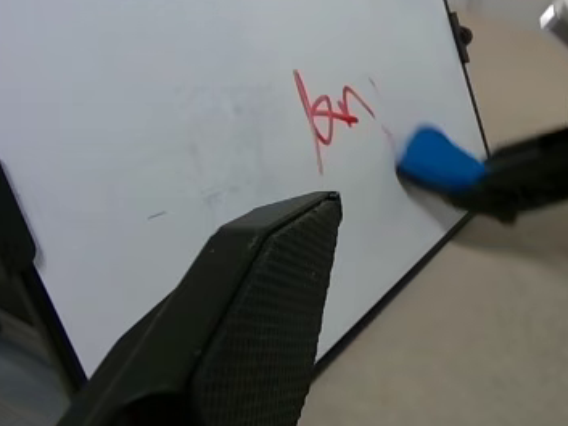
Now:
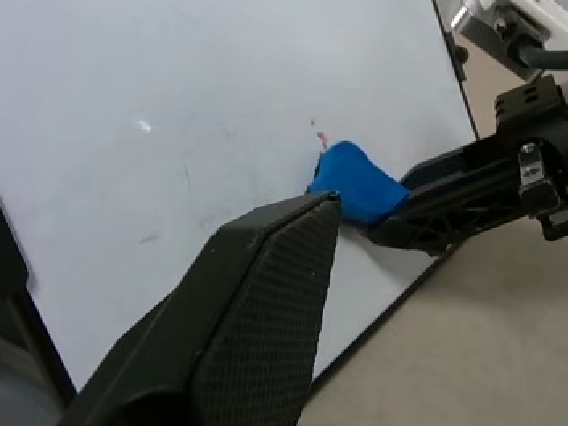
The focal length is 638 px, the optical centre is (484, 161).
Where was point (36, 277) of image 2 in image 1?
[43, 253]
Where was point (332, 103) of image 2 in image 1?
[339, 80]
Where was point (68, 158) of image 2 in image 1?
[75, 130]
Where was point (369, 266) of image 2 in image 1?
[374, 246]
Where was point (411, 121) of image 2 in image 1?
[416, 100]
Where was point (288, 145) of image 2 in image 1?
[296, 122]
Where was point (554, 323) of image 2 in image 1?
[557, 307]
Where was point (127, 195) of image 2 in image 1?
[135, 170]
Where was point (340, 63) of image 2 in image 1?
[347, 39]
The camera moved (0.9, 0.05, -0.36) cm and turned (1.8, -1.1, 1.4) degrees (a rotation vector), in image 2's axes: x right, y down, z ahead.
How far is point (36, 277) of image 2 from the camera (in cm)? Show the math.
Same point in image 1: (43, 253)
Lens distortion: too large to triangulate
Depth ≈ 16.7 cm
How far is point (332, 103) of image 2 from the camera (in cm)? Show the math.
Same point in image 1: (339, 80)
Lens distortion: small
With the camera's turn undone = (339, 80) rotated by (-1.8, 1.1, -1.4) degrees = (351, 104)
Shift in x = 351 - 332 = 19 px
Pixels from centre = 351 - 484 = -133 px
Depth = (focal length × move right - pixels from centre × move ahead) / shift = (638 × 0.9 - (-133) × (-0.36)) / 19 = (574.2 - 47.88) / 19 = 526.32 / 19 = 27.7 cm
